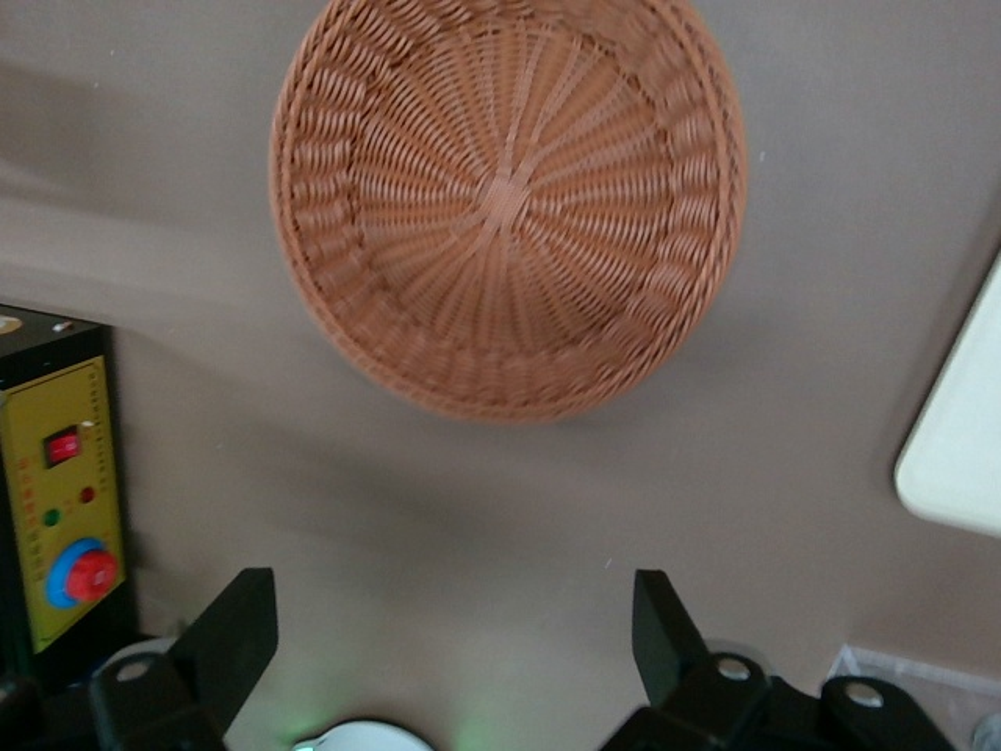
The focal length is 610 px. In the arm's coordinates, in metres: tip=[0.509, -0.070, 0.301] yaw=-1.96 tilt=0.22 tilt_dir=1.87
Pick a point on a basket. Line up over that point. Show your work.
Basket: pixel (509, 205)
Spot straight below the gripper: (552, 339)
Error right in the image ~ -0.031 m
Error up in the image ~ 0.091 m
Image right, in the arm's axes = (cos(yaw), sin(yaw)) = (cos(-1.96), sin(-1.96)) = (-0.379, -0.925)
Image up, in the arm's axes = (-sin(yaw), cos(yaw)) = (0.925, -0.379)
Move = error right * image right + error up * image up = -0.031 * (-0.379, -0.925) + 0.091 * (0.925, -0.379) = (0.096, -0.006) m
New position = tip + move = (0.509, -0.070) + (0.096, -0.006) = (0.605, -0.076) m
Distance to move = sqrt(0.096**2 + (-0.006)**2) = 0.096 m
Lined up already (within 0.02 m)? 0.096 >= 0.02, so no
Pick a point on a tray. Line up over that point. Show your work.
Tray: pixel (962, 454)
Spot straight below the gripper: (552, 339)
Error right in the image ~ 0.286 m
Error up in the image ~ -0.078 m
Image right, in the arm's axes = (cos(yaw), sin(yaw)) = (cos(-1.96), sin(-1.96)) = (-0.379, -0.925)
Image up, in the arm's axes = (-sin(yaw), cos(yaw)) = (0.925, -0.379)
Move = error right * image right + error up * image up = 0.286 * (-0.379, -0.925) + (-0.078) * (0.925, -0.379) = (-0.181, -0.235) m
New position = tip + move = (0.509, -0.070) + (-0.181, -0.235) = (0.328, -0.305) m
Distance to move = sqrt((-0.181)**2 + (-0.235)**2) = 0.297 m
Lined up already (within 0.02 m)? 0.297 >= 0.02, so no
